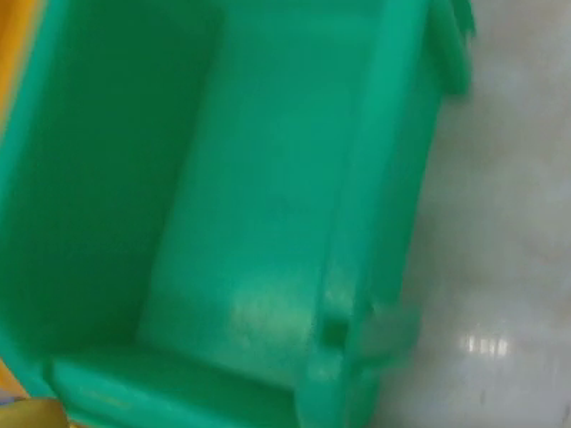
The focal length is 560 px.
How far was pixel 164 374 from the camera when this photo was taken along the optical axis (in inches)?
7.73

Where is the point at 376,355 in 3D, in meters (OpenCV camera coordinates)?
(0.023, 0.037, 0.143)

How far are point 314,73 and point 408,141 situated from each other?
6.5cm

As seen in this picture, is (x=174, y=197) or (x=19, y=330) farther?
(x=174, y=197)

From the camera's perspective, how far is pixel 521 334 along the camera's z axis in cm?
17.3

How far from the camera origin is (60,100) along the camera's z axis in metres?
0.180

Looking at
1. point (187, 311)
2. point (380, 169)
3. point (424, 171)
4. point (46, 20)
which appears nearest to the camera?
point (380, 169)

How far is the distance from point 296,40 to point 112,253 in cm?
10.9

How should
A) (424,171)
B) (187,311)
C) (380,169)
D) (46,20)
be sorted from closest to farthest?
1. (380,169)
2. (46,20)
3. (424,171)
4. (187,311)

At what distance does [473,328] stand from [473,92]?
0.083m

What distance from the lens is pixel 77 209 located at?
19.2cm

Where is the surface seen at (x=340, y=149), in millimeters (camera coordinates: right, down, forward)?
(21, -24, 209)

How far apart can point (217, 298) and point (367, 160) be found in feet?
0.368

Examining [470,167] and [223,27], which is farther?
[223,27]

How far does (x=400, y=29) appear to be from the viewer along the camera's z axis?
129 millimetres

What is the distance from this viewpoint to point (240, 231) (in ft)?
0.720

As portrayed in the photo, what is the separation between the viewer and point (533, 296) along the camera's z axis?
6.85 inches

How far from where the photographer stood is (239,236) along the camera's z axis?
21.9 cm

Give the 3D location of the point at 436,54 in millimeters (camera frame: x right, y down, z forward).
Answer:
(45, -48, 165)

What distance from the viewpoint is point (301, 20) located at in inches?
8.93

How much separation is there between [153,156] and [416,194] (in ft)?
0.330

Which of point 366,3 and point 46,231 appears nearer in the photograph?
point 46,231

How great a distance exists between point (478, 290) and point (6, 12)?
0.805ft
